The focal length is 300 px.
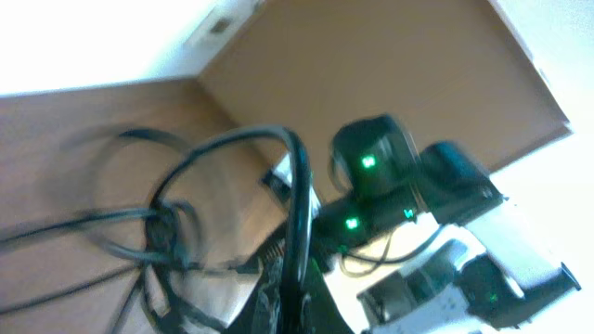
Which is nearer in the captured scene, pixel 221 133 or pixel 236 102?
pixel 221 133

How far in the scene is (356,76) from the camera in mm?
915

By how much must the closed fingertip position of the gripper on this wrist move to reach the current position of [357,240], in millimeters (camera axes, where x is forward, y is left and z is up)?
(223, -64, -43)

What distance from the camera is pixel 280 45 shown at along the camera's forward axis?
36.71 inches

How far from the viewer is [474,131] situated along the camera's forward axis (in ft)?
2.913

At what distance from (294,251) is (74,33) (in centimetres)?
58.1

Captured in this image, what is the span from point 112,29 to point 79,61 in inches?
3.41

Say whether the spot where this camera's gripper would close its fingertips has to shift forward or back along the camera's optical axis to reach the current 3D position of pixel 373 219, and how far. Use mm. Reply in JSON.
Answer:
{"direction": "forward", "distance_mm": 218}

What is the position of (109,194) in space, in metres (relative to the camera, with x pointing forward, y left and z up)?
(0.488, 0.308, -0.044)

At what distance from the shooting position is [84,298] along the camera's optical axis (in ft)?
1.245

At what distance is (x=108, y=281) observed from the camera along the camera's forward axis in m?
0.412

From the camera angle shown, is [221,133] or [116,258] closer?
[116,258]

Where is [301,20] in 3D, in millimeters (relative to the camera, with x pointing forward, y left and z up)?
(896, -10, 438)

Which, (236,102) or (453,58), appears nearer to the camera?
(453,58)

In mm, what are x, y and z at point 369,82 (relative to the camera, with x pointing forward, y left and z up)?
(912, -218, 259)

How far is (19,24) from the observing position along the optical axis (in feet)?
1.291

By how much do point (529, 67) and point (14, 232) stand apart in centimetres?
112.9

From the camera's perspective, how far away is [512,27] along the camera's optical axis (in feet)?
2.632

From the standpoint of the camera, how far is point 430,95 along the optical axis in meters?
0.887

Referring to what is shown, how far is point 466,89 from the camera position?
33.88 inches

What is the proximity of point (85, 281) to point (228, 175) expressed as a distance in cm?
42.9

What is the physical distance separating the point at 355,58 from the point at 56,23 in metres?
0.708

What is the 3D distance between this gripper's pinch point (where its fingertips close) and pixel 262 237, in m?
0.673

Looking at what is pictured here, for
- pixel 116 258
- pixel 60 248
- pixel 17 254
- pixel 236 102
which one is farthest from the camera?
pixel 236 102

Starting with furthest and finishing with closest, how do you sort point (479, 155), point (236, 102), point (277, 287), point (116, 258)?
point (236, 102) → point (479, 155) → point (116, 258) → point (277, 287)

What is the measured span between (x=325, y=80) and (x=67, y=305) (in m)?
0.812

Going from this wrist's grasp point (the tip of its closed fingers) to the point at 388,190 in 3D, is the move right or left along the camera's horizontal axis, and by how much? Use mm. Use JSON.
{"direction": "right", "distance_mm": 91}
